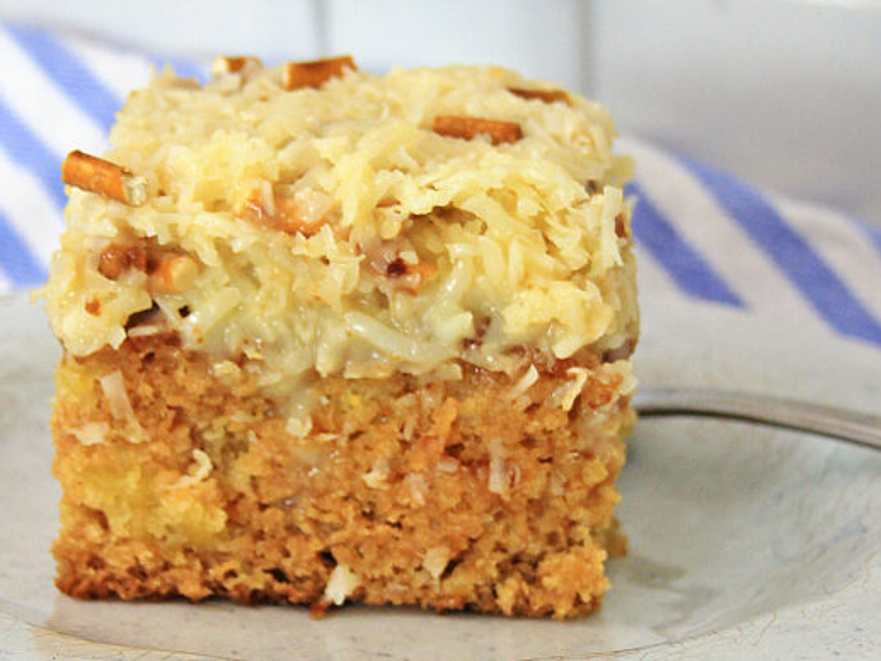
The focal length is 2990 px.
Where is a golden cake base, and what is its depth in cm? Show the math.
Pixel: (336, 486)
Edge pixels: (60, 476), (612, 498)
Apparent size = √((612 − 60)² + (498 − 476)²) = 552 px
Physical size ≈ 6.7 cm
Depth = focal length × physical size / apparent size = 2990 × 6.7 / 552 = 36.3 cm
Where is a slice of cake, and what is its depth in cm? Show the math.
Pixel: (345, 344)
Edge pixels: (58, 389), (631, 295)
Apparent size = √((631 − 58)² + (389 − 295)²) = 581 px
Physical size ≈ 6.9 cm
Depth = focal length × physical size / apparent size = 2990 × 6.9 / 581 = 35.5 cm
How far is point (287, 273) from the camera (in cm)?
34.5
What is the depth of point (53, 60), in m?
0.515
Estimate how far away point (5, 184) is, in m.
0.508
